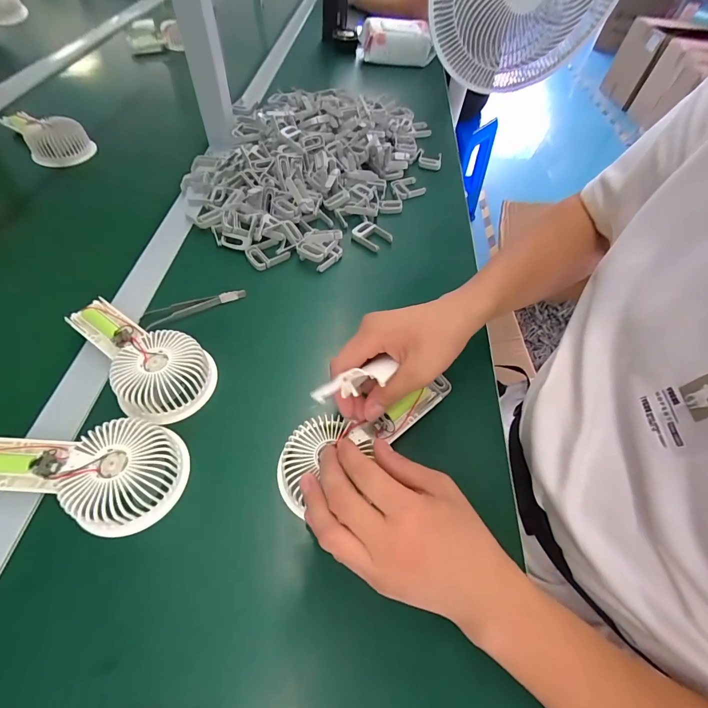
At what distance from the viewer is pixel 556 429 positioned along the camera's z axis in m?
0.307

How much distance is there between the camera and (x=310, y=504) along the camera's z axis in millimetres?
248

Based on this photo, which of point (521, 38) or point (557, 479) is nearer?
point (557, 479)

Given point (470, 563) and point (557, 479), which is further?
point (557, 479)

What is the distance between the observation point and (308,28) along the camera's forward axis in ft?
4.129

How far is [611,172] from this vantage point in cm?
32.5

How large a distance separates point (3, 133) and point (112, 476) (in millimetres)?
725

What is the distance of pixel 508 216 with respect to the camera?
110.9 cm

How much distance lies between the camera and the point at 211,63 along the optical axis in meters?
0.664

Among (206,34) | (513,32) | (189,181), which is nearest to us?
(189,181)

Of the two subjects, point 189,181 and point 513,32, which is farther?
point 513,32

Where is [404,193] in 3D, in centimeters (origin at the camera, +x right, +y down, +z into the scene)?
(8.2, -25.9, 57.2)

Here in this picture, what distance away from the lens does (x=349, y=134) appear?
595 mm

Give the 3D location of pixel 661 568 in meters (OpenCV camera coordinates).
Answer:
(0.220, 0.153, 0.254)

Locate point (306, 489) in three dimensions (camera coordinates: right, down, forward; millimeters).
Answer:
(-35, 98, 257)

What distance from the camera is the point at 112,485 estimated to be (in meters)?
0.263

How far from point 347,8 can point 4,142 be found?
1.302 m

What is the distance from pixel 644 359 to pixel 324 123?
578mm

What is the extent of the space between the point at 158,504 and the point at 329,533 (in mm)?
146

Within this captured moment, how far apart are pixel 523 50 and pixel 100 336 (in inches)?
36.63

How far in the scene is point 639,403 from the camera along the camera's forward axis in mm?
256

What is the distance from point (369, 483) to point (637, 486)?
0.614 ft

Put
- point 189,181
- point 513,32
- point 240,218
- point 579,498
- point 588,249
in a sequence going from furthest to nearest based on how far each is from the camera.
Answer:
point 513,32 → point 189,181 → point 240,218 → point 588,249 → point 579,498
